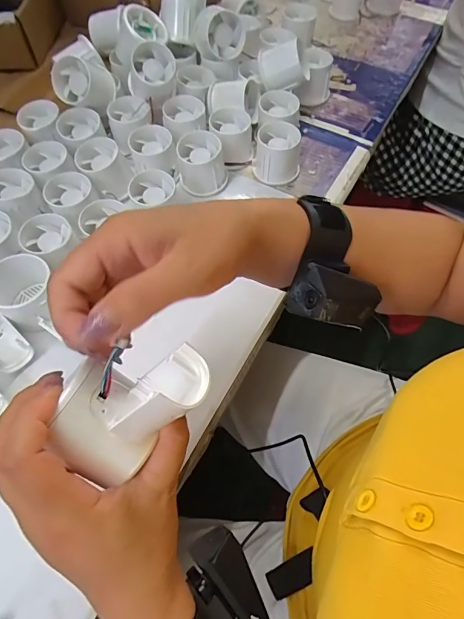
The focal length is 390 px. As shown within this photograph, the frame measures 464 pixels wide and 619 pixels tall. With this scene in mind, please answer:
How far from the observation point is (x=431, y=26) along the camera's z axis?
2.132ft

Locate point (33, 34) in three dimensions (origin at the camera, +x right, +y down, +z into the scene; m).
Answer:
(-0.327, -0.454, 0.662)

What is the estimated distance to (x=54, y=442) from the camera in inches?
8.05

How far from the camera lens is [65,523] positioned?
0.187m

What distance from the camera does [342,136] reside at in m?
0.530

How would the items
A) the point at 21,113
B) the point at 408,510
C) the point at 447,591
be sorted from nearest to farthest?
the point at 447,591 → the point at 408,510 → the point at 21,113

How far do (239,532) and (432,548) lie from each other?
39.4 cm

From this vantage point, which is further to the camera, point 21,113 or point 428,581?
point 21,113

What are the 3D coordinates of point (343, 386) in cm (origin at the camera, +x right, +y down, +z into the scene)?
(14.5, 10.0, 50.3)

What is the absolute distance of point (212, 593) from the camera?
0.240 metres

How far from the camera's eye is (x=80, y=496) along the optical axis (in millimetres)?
192

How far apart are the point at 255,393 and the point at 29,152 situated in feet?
1.344

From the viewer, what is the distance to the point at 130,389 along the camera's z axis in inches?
8.93

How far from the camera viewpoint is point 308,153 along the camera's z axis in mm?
515

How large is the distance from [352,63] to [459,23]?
20.4 centimetres

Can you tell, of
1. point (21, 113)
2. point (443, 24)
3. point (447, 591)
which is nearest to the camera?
point (447, 591)

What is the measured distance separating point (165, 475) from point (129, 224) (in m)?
0.136

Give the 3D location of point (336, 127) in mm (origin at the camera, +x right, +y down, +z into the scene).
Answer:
(143, -249, 540)

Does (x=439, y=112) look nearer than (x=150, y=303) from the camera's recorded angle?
No

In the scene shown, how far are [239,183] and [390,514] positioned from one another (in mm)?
408

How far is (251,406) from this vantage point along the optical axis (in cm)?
54.2

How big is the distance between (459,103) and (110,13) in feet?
1.835

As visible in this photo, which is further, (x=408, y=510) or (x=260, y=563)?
(x=260, y=563)
